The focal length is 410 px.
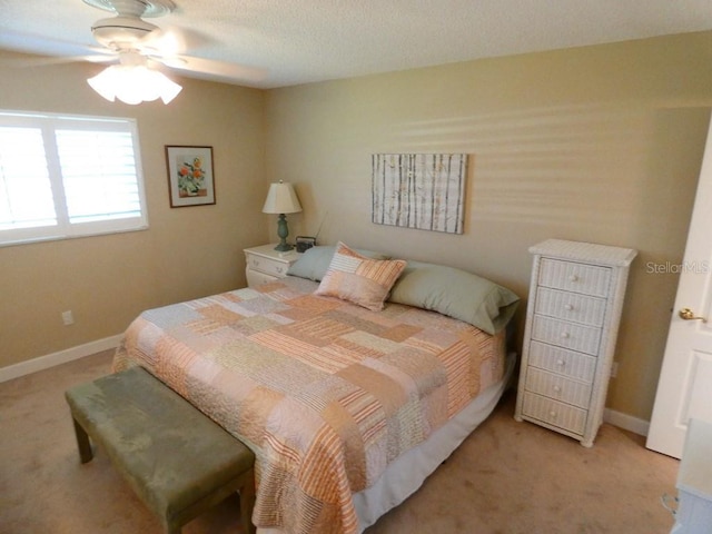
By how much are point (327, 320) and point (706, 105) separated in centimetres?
224

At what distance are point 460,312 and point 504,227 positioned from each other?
0.72m

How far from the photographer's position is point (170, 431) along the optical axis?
171 cm

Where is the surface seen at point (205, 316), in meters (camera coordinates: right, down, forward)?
(-0.92, 0.30, 2.48)

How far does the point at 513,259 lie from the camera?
2732 millimetres

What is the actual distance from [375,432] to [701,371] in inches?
68.3

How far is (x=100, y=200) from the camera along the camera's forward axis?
3.19 m

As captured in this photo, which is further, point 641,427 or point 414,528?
point 641,427

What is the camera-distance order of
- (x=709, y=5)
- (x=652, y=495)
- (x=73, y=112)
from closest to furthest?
(x=709, y=5), (x=652, y=495), (x=73, y=112)

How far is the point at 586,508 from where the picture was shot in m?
1.90

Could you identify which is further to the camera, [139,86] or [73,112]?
[73,112]

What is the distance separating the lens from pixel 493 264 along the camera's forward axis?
282 cm

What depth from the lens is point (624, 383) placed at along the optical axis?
2.44m

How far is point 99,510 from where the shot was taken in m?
1.88

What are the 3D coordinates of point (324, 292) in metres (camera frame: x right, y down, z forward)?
(-0.22, 0.18, 2.85)

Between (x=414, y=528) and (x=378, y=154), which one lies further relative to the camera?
(x=378, y=154)

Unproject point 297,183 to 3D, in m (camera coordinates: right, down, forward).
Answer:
(-0.57, -0.83, 3.99)

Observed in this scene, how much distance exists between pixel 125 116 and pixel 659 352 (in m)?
4.02

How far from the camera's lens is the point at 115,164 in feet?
10.6

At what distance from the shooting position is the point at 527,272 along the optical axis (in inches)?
105

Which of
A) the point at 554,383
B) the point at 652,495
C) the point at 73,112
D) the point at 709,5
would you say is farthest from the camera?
the point at 73,112

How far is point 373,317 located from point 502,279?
965 mm

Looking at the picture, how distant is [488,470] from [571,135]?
1.94m
